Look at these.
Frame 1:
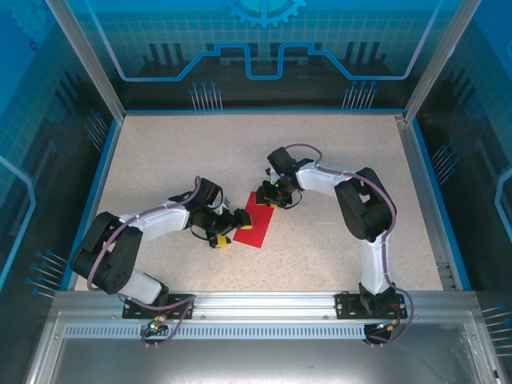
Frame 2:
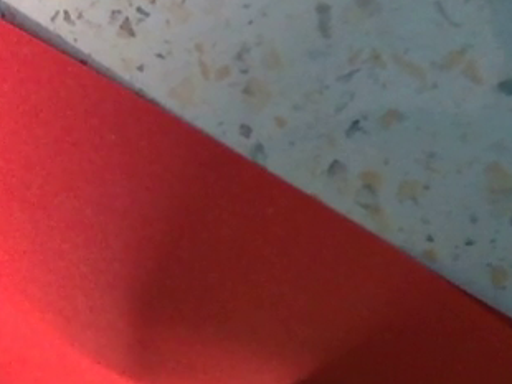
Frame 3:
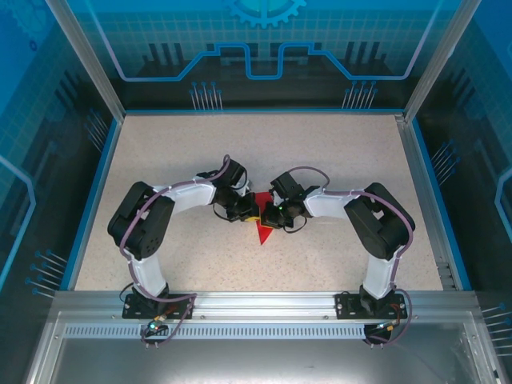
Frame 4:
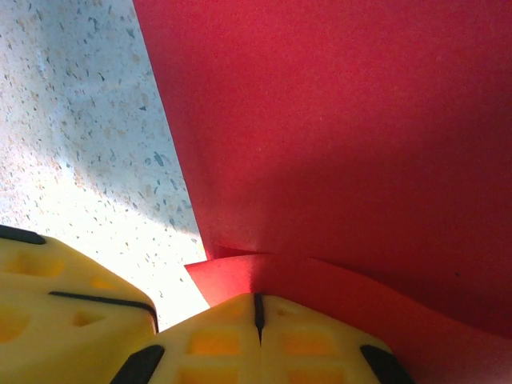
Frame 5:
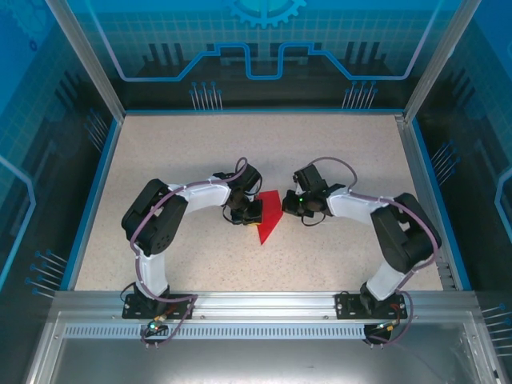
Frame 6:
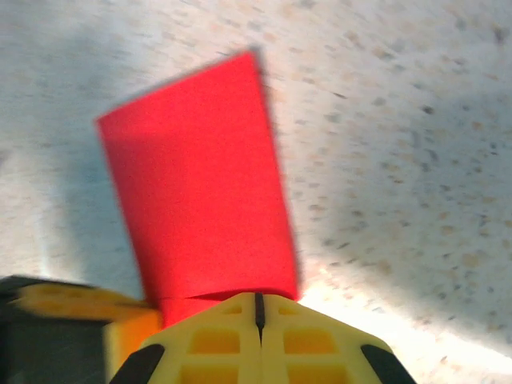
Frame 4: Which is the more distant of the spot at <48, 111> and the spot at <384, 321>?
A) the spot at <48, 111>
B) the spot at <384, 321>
A
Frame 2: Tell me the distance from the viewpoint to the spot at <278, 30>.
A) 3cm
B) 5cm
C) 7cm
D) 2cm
C
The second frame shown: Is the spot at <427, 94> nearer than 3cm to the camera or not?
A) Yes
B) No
B
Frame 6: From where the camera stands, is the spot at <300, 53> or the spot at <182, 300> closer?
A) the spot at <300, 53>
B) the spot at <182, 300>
A
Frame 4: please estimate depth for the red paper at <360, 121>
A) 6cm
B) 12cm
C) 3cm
A
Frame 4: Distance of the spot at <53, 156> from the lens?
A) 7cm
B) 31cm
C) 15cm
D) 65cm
C
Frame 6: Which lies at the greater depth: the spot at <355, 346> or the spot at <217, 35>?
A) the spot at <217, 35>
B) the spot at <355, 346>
A
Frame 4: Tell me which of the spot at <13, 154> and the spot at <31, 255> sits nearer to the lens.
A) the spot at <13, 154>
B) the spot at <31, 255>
B
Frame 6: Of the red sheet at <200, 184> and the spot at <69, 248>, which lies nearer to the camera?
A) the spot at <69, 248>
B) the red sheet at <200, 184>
B
